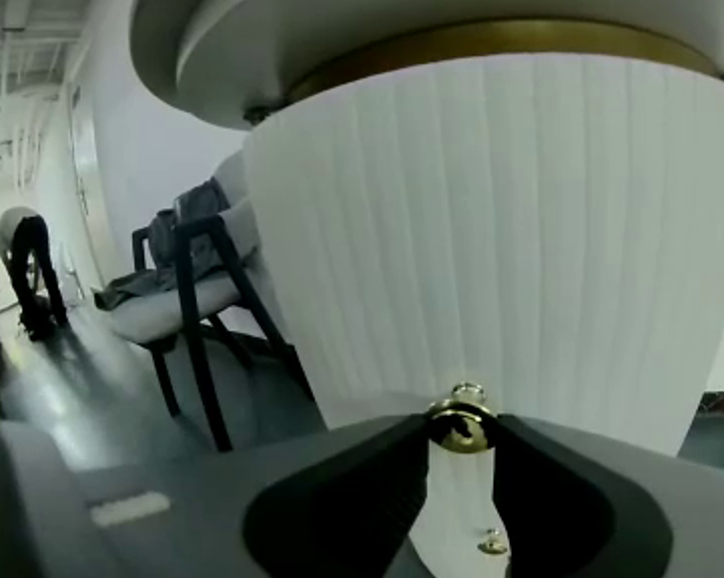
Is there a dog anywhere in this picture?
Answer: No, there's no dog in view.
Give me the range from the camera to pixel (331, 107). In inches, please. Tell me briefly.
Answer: Pixel (331, 107) sits about 3.9 in away.
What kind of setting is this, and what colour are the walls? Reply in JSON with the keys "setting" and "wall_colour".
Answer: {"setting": "indoor room or hallway", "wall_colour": "white"}
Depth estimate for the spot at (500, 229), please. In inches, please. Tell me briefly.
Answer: It's about 3.4 in away.
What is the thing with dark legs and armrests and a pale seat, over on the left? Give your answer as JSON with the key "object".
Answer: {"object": "chair"}
